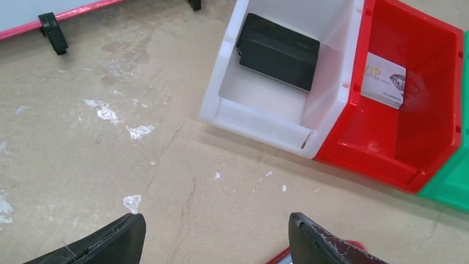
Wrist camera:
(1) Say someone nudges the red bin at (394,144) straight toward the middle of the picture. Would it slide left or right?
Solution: left
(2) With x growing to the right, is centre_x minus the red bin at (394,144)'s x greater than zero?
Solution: no
